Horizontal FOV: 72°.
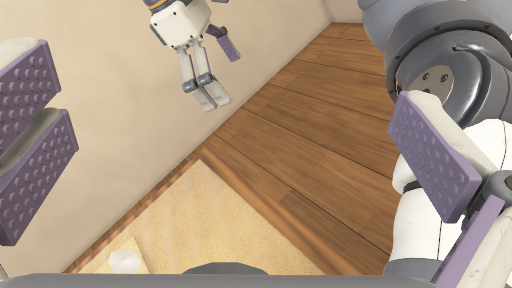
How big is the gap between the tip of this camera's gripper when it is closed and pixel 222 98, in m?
0.38

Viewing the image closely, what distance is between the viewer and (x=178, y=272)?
692 mm

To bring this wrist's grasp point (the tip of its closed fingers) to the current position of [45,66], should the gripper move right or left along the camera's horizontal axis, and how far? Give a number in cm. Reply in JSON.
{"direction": "left", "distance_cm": 5.9}

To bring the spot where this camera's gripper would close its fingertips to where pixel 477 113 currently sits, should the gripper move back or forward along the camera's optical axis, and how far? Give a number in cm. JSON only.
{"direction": "forward", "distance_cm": 12.9}

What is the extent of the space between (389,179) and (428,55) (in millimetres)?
1282

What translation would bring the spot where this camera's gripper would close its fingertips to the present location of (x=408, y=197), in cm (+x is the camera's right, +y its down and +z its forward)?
(12.8, 5.6, 14.7)

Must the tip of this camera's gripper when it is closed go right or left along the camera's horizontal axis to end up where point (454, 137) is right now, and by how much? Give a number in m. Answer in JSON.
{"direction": "right", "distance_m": 0.067}

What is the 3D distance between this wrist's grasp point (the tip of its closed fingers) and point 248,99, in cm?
254.8

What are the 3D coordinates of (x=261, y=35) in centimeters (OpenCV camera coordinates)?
(3.9, -77.9, 255.3)

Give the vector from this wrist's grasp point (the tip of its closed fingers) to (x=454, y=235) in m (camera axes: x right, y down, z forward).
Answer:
(0.141, 0.076, 0.106)

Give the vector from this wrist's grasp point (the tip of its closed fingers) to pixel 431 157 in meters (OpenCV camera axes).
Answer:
(0.062, 0.019, -0.022)

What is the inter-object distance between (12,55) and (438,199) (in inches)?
5.14

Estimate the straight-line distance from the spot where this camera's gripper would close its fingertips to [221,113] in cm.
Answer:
247.2

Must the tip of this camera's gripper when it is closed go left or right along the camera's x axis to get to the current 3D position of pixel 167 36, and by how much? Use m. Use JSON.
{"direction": "left", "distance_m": 0.112}

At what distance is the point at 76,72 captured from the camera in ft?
6.68

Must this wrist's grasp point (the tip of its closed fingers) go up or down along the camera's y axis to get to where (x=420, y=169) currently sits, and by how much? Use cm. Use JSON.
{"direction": "down", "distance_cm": 2.3}

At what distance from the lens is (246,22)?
2.46m

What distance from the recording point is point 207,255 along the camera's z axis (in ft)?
2.24

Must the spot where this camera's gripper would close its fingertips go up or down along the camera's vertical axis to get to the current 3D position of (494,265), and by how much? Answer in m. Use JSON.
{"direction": "down", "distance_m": 0.040}

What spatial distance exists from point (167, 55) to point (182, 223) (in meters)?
1.70
